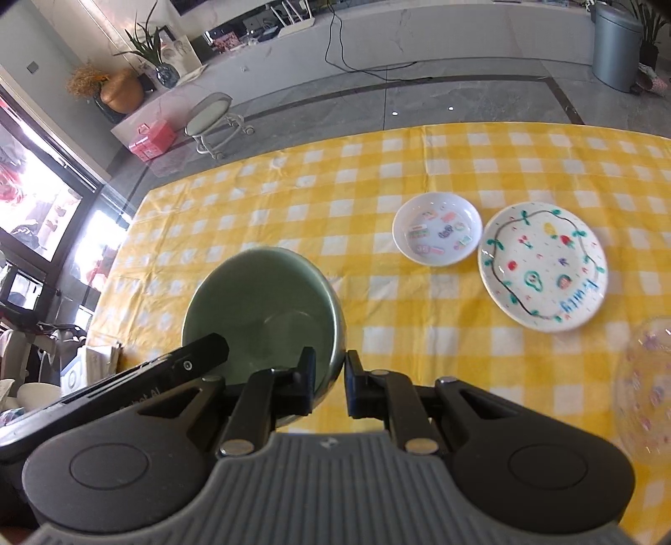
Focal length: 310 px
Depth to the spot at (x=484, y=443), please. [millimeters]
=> 55 mm
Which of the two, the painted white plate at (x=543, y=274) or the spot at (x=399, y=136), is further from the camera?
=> the spot at (x=399, y=136)
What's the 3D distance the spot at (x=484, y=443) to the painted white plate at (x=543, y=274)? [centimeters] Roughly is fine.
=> 27 cm
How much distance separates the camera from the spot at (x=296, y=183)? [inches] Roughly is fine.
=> 17 in
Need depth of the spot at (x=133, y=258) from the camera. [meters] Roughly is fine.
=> 0.53 m
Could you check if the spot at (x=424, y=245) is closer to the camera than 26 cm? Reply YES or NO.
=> NO
